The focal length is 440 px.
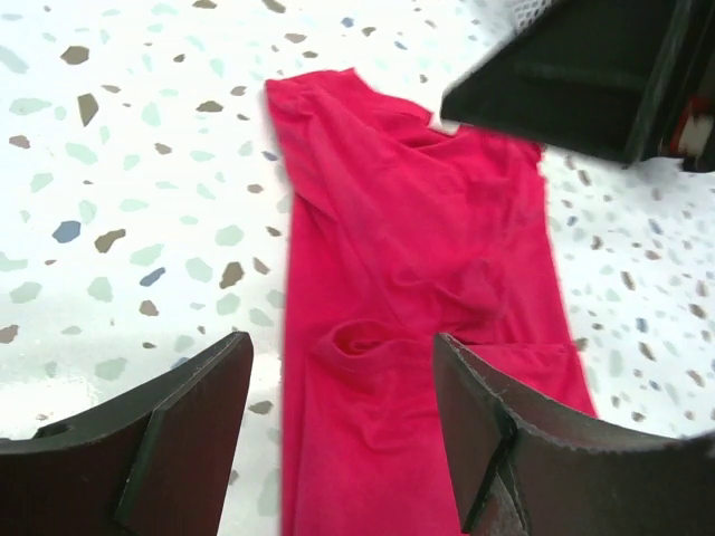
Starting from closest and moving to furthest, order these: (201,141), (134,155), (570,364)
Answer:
(134,155)
(201,141)
(570,364)

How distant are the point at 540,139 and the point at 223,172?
219 millimetres

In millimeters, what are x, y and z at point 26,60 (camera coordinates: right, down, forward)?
(-219, -137, 280)

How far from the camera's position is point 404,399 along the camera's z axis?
0.902 ft

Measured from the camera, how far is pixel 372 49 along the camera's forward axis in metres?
0.414

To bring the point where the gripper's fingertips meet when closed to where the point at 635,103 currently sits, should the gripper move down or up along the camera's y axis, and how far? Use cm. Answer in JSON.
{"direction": "up", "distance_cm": 7.8}

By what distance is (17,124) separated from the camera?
26.2cm

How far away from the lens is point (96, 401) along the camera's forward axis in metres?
0.224

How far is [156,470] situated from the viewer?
0.079 meters

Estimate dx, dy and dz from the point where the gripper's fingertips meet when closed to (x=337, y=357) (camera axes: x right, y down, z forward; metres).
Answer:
(-0.007, 0.025, 0.103)

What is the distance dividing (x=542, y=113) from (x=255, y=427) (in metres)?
0.214

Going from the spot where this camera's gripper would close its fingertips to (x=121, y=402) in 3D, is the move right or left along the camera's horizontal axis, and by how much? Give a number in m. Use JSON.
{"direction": "left", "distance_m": 0.041}

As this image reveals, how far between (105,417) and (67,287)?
0.198 m

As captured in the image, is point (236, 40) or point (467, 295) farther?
point (236, 40)

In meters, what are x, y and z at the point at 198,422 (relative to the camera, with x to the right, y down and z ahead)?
(-0.038, 0.034, 0.098)

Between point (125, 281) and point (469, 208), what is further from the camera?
point (469, 208)

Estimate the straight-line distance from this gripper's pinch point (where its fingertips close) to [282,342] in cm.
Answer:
13.4

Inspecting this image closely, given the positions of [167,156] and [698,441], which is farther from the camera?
[167,156]

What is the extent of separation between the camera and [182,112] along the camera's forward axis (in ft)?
1.015

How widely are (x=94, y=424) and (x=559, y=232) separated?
0.418 meters

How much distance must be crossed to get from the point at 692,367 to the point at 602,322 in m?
0.112

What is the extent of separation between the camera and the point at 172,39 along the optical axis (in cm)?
33.0

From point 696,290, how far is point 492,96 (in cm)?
44.2

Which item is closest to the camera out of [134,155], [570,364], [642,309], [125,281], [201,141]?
[125,281]

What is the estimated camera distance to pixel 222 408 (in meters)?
0.116

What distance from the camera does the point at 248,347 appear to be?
0.144 m

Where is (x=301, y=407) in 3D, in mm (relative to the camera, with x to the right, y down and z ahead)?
(-38, 80, 258)
